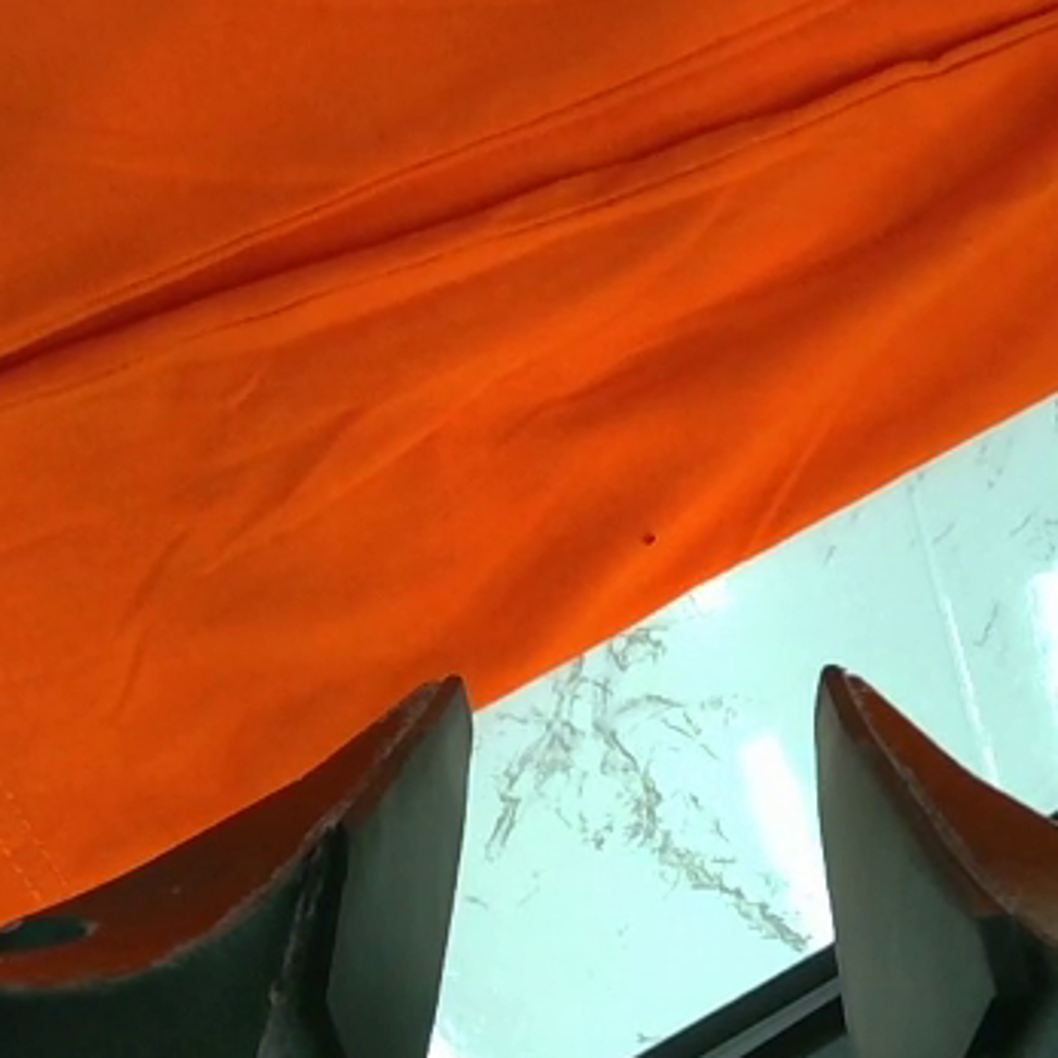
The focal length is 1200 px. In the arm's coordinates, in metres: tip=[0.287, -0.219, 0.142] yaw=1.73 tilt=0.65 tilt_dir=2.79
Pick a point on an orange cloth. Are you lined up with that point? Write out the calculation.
Orange cloth: at (260, 272)
Where the gripper would land if lowered vertically: (440, 465)
Error right in the picture: about -0.034 m
Error up in the picture: about 0.043 m
Picture right, in the arm's axes = (cos(yaw), sin(yaw)) = (cos(1.73), sin(1.73)) = (-0.159, 0.987)
Picture up, in the arm's axes = (-sin(yaw), cos(yaw)) = (-0.987, -0.159)
Move = error right * picture right + error up * picture up = -0.034 * (-0.159, 0.987) + 0.043 * (-0.987, -0.159) = (-0.037, -0.040) m
Goal = tip + move = (0.287, -0.219) + (-0.037, -0.040) = (0.250, -0.259) m
Distance to move = sqrt((-0.037)^2 + (-0.040)^2) = 0.054 m
Lined up (within 0.02 m)? 0.054 >= 0.02, so no
